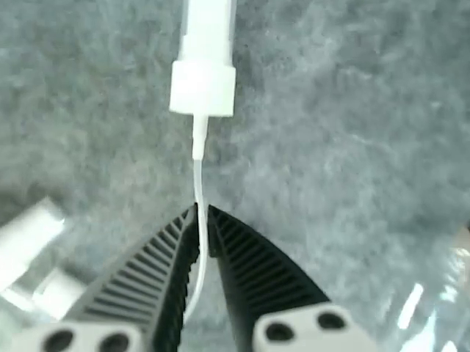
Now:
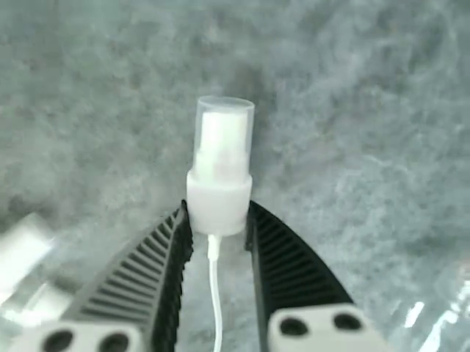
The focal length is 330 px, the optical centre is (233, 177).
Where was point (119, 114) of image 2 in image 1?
[127, 103]
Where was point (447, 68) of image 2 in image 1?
[417, 51]
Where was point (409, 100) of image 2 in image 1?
[385, 81]
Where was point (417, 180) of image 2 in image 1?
[401, 157]
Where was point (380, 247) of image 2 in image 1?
[373, 228]
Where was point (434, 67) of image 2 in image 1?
[404, 50]
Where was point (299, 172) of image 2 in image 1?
[289, 153]
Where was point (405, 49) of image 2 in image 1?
[375, 35]
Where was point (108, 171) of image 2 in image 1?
[116, 155]
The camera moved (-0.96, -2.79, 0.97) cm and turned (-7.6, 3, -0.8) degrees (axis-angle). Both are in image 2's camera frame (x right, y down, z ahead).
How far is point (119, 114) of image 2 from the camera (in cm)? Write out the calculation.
In image 1: (127, 103)
Lens distortion: small
Without the rotation = (127, 103) rotated by (7.6, -3, 0.8) degrees = (104, 52)
Parallax in y = 52 - 114 = -62 px
Pixels from centre = 52 - 177 = -125 px
Depth = (focal length * move down - pixels from centre * move ahead) / parallax = (330 * (-2.79) - (-125) * 0.97) / (-62) = (-920.7 - (-121.25)) / (-62) = -799.45 / (-62) = 12.9 cm
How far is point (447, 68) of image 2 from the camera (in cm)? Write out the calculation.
In image 1: (417, 51)
Lens distortion: small
Without the rotation = (417, 51) rotated by (7.6, -3, 0.8) degrees = (407, 5)
Parallax in y = 5 - 68 = -63 px
Pixels from centre = 5 - 177 = -172 px
Depth = (focal length * move down - pixels from centre * move ahead) / parallax = (330 * (-2.79) - (-172) * 0.97) / (-63) = (-920.7 - (-166.84)) / (-63) = -753.86 / (-63) = 12.0 cm
